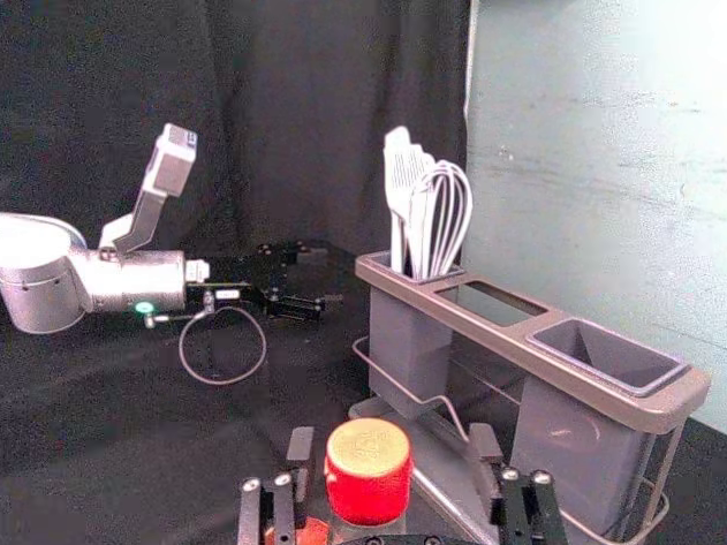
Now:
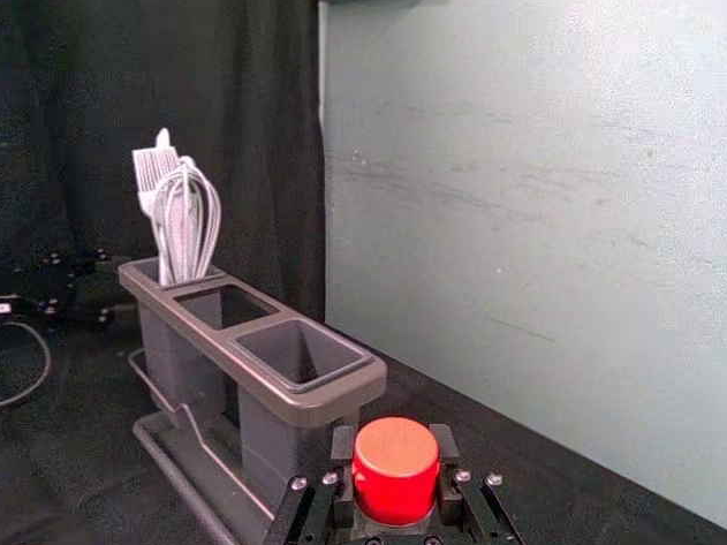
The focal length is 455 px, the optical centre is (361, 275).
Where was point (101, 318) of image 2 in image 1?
[317, 307]
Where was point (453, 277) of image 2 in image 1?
[611, 278]
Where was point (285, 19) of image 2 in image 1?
[436, 14]
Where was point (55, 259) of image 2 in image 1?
[267, 250]
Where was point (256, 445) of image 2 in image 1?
[541, 442]
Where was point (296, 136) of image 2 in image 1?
[440, 132]
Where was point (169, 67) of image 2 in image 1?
[327, 68]
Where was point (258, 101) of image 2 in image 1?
[405, 98]
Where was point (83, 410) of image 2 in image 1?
[292, 392]
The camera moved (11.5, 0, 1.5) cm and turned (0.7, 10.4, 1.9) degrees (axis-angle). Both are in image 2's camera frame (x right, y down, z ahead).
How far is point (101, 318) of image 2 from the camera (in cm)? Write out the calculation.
Match in image 1: (317, 307)
Lens distortion: small
With the camera's turn undone = (317, 307) rotated by (-0.7, -10.4, -1.9) degrees = (232, 317)
Shift in x = 232 - 101 = 131 px
Pixels from centre = 232 - 361 = -129 px
Depth = (focal length × move right - pixels from centre × move ahead) / shift = (455 × 11.5 - (-129) × 1.5) / 131 = (5232.5 - (-193.5)) / 131 = 5426 / 131 = 41.4 cm
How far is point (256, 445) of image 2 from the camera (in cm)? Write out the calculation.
Match in image 1: (541, 442)
Lens distortion: small
With the camera's turn undone = (541, 442) rotated by (-0.7, -10.4, -1.9) degrees = (457, 435)
Shift in x = 457 - 256 = 201 px
Pixels from centre = 457 - 361 = 96 px
Depth = (focal length × move right - pixels from centre × move ahead) / shift = (455 × 11.5 - 96 × 1.5) / 201 = (5232.5 - 144) / 201 = 5088.5 / 201 = 25.3 cm
